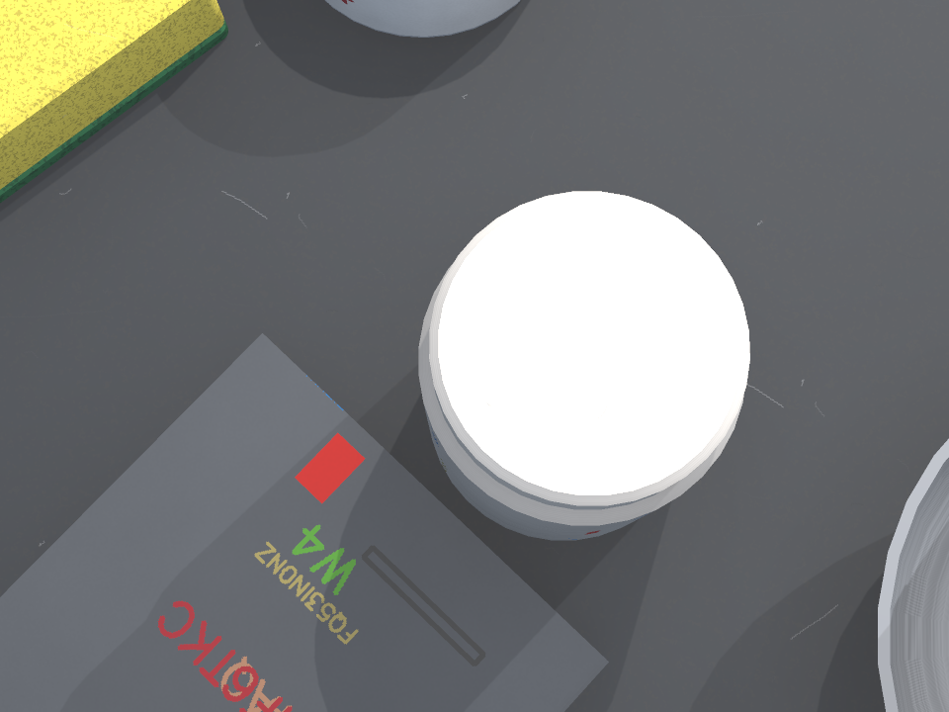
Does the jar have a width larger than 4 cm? Yes
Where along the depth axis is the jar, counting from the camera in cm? The depth is 27.7 cm.
